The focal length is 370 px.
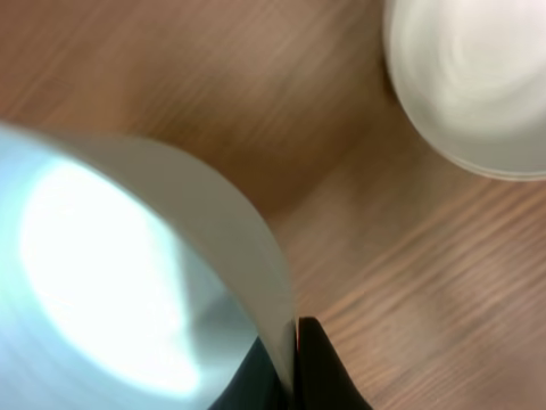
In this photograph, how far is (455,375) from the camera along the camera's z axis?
0.24 meters

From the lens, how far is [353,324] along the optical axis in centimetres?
23.5

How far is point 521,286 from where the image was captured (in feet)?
0.70

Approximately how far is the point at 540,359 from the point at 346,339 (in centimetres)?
12.5

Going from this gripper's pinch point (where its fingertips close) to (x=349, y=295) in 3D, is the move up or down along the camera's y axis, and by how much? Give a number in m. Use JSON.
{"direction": "down", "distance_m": 0.022}

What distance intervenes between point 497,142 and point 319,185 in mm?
96

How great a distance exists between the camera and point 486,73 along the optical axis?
0.601 feet

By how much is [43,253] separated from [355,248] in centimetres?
15.9

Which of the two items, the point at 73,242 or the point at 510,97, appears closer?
the point at 73,242

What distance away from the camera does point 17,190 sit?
0.363 feet

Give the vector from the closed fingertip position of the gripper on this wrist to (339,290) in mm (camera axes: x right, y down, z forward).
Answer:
(38, 19, 134)

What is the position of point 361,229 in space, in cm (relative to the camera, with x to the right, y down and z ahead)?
(5.2, 1.4, 21.5)

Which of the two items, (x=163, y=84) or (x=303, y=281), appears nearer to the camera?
(x=163, y=84)

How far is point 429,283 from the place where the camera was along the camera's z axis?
0.724ft

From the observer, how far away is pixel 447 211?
8.13 inches

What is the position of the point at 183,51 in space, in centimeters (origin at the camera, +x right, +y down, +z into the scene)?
(-4.7, -8.1, 19.7)

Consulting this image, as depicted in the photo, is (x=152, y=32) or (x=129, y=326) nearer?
(x=129, y=326)

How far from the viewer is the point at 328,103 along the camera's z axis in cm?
19.6

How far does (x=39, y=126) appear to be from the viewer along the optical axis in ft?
0.71

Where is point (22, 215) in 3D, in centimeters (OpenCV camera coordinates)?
(-7.5, 0.3, 11.3)

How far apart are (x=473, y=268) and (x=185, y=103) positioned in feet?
0.63

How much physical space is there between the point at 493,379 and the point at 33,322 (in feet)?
0.86

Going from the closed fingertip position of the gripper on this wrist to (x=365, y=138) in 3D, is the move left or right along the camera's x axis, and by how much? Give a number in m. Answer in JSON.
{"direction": "right", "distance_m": 0.047}

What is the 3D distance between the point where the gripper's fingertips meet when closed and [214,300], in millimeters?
32

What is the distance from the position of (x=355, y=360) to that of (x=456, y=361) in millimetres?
66
